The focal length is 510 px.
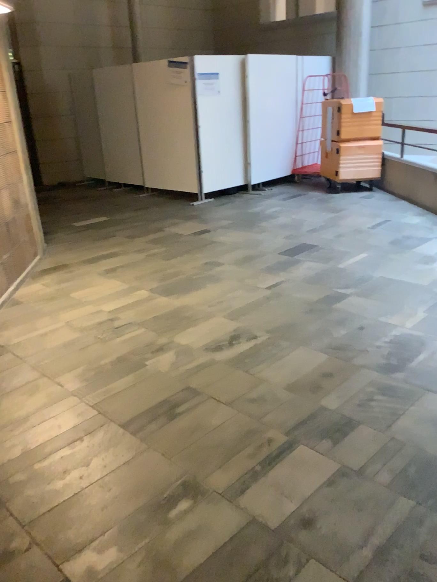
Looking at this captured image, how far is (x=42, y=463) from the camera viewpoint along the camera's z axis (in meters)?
2.19

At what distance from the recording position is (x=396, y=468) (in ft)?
6.74

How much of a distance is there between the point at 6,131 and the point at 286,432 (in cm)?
331

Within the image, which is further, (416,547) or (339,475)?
(339,475)

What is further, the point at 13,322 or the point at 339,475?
the point at 13,322

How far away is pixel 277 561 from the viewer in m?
1.69

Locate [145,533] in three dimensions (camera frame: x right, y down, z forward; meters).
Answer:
(-0.26, 0.87, 1.82)

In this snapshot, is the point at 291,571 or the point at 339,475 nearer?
the point at 291,571

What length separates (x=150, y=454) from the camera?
2222 mm

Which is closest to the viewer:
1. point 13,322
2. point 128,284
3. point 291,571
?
point 291,571

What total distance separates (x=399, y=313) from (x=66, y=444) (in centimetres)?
230

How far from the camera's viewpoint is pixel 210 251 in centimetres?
498

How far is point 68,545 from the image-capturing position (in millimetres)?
1787

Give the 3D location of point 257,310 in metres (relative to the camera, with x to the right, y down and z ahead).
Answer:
(0.28, 0.14, 3.61)

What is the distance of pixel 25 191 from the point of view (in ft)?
15.7

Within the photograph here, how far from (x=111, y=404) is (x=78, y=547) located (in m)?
0.90

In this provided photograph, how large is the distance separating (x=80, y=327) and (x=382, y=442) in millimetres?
2150

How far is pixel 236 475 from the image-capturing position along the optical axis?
2.07 m

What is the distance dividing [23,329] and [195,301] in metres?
1.24

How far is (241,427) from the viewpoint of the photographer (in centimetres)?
237

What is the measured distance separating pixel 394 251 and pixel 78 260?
2.98m

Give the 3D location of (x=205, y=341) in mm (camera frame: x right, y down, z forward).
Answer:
(-84, 322, 3221)

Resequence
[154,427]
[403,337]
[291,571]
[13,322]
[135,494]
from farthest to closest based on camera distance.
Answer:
1. [13,322]
2. [403,337]
3. [154,427]
4. [135,494]
5. [291,571]
